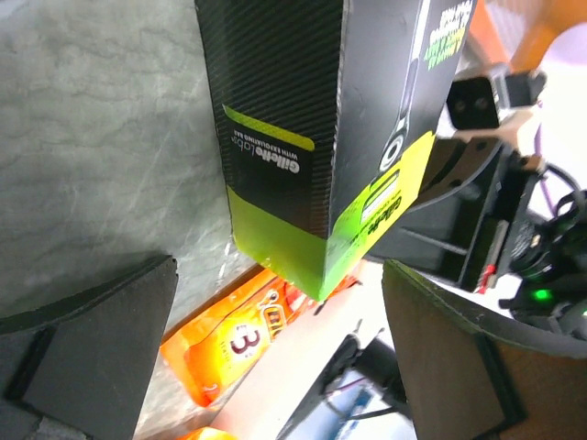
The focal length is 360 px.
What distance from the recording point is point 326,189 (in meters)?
0.117

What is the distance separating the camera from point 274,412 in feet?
0.869

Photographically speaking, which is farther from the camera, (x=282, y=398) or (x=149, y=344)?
(x=282, y=398)

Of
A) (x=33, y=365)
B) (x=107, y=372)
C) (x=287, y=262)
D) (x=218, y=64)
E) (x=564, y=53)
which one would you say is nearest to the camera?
(x=33, y=365)

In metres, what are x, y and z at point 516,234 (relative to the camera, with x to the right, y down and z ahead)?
(0.145, 0.008, 0.229)

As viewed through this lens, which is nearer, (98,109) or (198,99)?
(98,109)

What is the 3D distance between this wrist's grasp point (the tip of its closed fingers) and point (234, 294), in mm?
57

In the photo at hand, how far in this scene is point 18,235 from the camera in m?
0.099

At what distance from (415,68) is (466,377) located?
0.102 meters

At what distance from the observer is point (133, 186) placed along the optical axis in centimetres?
12.2

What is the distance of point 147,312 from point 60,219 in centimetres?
4.0

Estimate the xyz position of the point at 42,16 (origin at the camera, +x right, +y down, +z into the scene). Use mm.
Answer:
(-58, -48, 82)

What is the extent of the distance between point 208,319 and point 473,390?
0.139 meters

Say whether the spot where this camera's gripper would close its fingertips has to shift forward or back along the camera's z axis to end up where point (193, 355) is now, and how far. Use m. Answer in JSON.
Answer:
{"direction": "forward", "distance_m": 0.035}

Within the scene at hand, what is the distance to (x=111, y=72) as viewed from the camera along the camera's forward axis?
0.099 metres

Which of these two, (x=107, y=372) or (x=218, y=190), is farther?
(x=218, y=190)

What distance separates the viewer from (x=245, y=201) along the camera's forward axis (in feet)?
0.496

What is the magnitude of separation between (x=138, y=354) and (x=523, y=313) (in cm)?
29.6

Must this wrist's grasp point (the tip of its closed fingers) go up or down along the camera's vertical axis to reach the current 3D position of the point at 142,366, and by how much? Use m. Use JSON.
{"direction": "down", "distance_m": 0.030}

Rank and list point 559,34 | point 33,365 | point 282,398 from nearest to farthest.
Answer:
point 33,365 < point 282,398 < point 559,34

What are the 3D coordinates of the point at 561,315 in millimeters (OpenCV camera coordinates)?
(210, 73, 276)

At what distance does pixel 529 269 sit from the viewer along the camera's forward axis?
275 millimetres

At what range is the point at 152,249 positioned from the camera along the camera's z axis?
14.1 cm

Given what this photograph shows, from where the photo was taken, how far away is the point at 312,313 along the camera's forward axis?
29.1cm

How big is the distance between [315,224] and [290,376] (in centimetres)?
18.1

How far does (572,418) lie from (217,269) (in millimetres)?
153

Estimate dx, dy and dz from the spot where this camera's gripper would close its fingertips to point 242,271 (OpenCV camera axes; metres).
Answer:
(-0.022, 0.010, 0.054)
